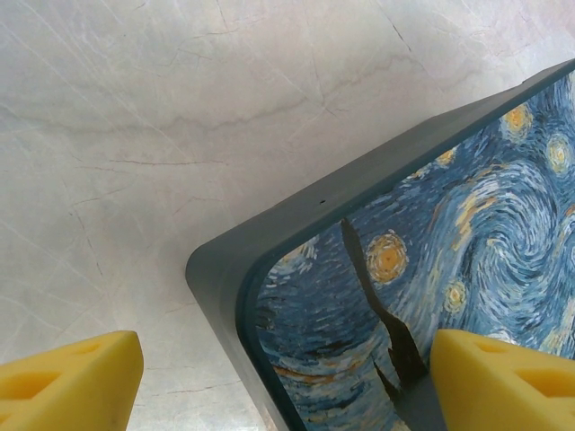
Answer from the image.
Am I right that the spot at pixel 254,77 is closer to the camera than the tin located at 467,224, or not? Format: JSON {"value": false}
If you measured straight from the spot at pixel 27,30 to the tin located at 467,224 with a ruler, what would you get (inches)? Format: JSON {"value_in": 6.1}
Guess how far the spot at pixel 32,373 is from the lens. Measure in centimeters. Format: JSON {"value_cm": 7.0}
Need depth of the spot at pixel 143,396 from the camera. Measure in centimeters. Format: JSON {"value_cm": 13.1}
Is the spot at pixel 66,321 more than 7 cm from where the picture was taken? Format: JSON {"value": true}
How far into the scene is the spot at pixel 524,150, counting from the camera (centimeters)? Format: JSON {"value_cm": 11.1}
